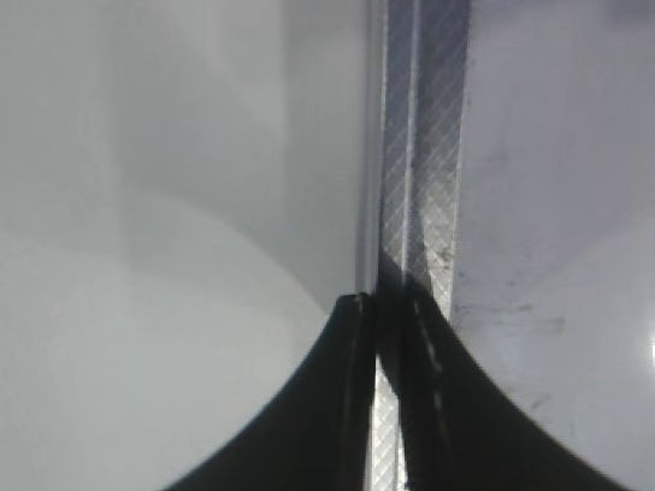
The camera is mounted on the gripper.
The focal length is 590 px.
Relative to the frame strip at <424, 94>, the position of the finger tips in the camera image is lower.
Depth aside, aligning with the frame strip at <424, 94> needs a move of 1 centimetre to the right and 5 centimetres up.
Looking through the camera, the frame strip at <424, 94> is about 11 centimetres away.
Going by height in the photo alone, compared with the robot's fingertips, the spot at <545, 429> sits lower.
